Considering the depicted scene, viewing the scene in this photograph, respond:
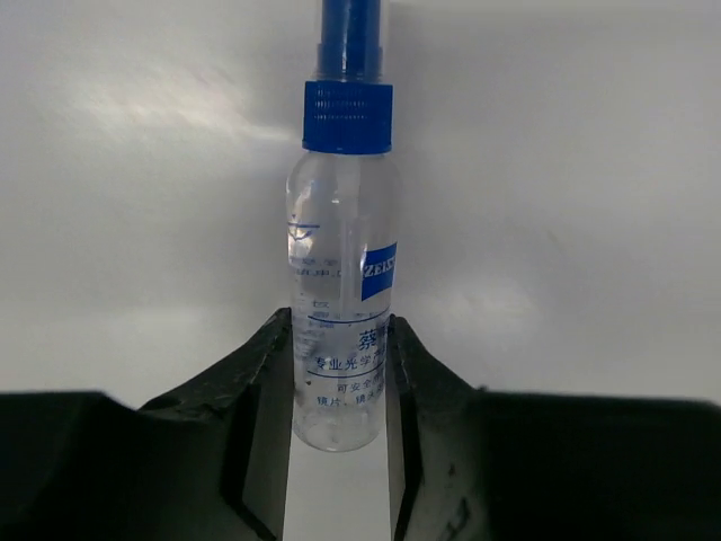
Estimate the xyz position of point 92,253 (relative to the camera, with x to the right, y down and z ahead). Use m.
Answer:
(-0.091, -0.007, 0.150)

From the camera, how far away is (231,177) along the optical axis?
0.15 m

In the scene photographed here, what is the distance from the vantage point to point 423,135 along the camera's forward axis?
14.8 centimetres

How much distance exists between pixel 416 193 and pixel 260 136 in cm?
5.5

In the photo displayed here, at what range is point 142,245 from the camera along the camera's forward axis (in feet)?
0.49

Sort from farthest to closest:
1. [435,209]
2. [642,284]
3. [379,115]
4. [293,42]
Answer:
1. [642,284]
2. [435,209]
3. [293,42]
4. [379,115]

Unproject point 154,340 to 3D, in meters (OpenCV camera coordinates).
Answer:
(-0.076, 0.025, 0.164)

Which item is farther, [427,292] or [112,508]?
[427,292]

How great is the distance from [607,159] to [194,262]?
5.98 inches

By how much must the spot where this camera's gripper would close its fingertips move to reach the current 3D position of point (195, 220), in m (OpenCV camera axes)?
(-0.050, -0.035, 0.000)

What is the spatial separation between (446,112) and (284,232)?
0.07m

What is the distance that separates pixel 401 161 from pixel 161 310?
0.10 meters

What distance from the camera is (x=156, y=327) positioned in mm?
162

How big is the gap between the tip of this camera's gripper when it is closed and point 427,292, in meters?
0.04

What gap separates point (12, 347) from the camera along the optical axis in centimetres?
15.8

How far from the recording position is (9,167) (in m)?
0.14

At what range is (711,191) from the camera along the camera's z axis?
167 mm

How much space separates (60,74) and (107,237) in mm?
50

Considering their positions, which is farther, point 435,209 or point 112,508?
point 435,209

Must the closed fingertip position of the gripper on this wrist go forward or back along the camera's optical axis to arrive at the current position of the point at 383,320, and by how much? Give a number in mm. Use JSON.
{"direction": "back", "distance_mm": 25}

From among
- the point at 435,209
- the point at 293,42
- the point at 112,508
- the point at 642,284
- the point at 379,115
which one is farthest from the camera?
the point at 642,284

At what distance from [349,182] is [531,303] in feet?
0.34

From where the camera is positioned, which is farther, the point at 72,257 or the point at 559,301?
the point at 559,301

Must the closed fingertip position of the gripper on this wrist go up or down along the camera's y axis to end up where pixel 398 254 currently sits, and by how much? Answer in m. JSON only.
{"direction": "up", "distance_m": 0.024}

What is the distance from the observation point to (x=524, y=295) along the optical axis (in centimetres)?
17.4

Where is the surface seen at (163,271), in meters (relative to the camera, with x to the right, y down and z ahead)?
(-0.069, -0.001, 0.155)

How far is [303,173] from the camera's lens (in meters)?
0.11
